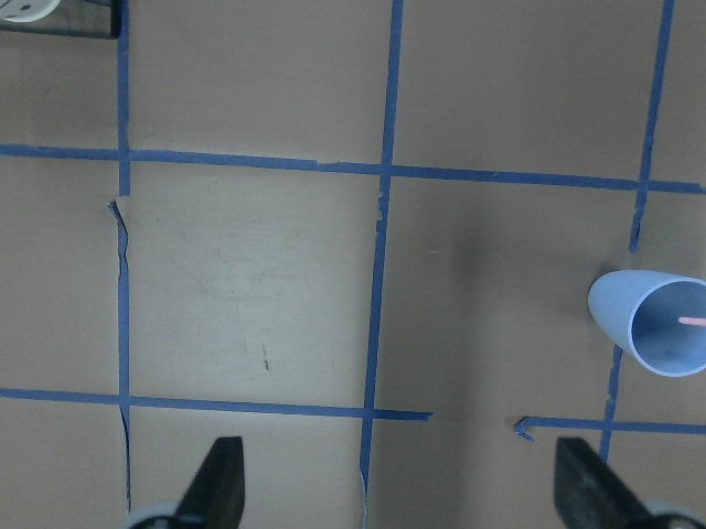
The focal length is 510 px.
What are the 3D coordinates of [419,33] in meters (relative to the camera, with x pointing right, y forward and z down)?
(0.055, 0.451, -0.204)

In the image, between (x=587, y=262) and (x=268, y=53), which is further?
(x=587, y=262)

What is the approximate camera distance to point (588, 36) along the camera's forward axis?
45.3 centimetres

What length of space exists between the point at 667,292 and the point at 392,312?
0.245 metres

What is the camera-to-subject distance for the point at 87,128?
460 millimetres

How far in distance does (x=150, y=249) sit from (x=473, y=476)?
390mm

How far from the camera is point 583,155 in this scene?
47.0 cm

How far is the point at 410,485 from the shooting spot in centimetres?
51.9

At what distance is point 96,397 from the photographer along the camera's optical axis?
50.0 centimetres

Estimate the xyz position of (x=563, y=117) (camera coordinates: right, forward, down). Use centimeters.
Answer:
(18.7, 46.4, -13.3)

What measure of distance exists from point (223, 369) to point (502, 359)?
27.3 cm

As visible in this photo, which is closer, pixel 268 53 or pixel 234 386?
pixel 268 53

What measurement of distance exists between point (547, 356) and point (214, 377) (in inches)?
12.85

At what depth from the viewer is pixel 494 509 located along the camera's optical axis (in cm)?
52.4

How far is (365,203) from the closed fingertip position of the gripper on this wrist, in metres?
0.334

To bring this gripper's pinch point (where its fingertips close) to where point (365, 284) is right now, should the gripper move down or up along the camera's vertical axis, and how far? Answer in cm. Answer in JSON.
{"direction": "up", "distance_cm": 3.8}

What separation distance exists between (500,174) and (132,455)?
1.484 feet

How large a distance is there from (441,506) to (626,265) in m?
0.303

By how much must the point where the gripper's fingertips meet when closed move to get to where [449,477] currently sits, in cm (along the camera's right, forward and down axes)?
(8.1, 35.7, 15.9)

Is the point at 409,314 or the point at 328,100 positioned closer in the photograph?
the point at 328,100

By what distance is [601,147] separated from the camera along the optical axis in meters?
0.468

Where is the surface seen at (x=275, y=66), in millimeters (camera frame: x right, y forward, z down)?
(-74, 454, -176)

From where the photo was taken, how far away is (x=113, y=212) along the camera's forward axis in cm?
47.2

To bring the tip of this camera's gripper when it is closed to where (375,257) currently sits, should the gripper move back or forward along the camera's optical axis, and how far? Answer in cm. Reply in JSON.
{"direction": "forward", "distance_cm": 32.2}

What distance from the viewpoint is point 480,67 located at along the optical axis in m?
0.456
